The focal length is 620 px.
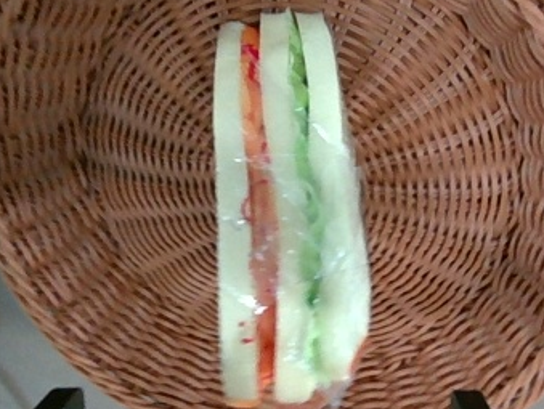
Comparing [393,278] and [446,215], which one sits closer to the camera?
[446,215]

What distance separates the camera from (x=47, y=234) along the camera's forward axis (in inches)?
12.80

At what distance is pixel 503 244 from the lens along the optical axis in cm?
29.1

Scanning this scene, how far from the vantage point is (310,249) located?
0.22m

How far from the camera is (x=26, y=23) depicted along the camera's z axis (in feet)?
0.87

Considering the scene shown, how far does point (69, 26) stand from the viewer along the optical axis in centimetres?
28.0

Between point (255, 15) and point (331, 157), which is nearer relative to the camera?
point (331, 157)

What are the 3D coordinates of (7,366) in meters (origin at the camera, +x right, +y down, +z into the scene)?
(-0.176, 0.108, 0.429)

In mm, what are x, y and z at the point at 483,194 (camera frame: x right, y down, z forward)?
(98, -4, 281)

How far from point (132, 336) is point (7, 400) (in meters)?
0.16

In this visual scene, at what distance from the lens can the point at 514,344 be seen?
279 mm

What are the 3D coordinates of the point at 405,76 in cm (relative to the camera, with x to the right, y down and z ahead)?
(5.8, -5.5, 26.4)

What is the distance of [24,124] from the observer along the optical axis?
0.30m

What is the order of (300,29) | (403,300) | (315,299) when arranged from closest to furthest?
1. (315,299)
2. (300,29)
3. (403,300)

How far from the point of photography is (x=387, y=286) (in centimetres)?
31.4

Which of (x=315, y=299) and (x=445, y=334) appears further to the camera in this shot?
(x=445, y=334)

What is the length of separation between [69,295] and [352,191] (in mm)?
176

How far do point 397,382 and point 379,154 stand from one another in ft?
0.41

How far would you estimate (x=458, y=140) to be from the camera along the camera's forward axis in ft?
0.89

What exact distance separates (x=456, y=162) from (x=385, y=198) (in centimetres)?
3.7

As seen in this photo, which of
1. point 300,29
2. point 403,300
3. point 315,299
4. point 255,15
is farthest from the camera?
point 403,300

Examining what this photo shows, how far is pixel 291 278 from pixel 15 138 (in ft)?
0.53

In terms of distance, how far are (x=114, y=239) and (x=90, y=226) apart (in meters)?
0.01
